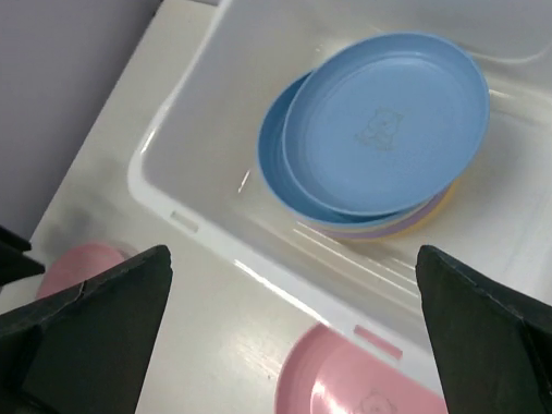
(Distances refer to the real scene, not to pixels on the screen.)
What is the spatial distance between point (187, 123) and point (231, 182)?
10.3cm

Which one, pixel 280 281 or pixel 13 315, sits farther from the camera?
pixel 280 281

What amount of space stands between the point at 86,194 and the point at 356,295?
47.7 cm

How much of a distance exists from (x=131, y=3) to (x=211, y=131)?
0.428 meters

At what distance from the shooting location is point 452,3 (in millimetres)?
378

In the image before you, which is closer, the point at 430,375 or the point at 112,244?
the point at 430,375

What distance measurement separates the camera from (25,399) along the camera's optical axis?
7.7 centimetres

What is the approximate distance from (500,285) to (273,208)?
43.3 centimetres

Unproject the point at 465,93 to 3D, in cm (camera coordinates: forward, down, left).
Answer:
(36.8, -10.2, -16.9)

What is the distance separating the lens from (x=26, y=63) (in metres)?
0.686

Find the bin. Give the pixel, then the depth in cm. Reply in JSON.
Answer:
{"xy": [200, 219], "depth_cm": 39.7}

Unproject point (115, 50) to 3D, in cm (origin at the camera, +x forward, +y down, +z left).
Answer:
(78.0, -28.0, 28.6)

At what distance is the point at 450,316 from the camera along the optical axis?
0.361 ft

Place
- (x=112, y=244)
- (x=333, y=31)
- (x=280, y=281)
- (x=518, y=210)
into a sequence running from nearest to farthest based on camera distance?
(x=280, y=281) < (x=518, y=210) < (x=333, y=31) < (x=112, y=244)

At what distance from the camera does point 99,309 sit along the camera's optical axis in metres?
0.102

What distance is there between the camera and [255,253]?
36.2cm

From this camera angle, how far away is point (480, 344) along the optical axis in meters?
0.090

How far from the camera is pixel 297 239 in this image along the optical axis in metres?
0.504
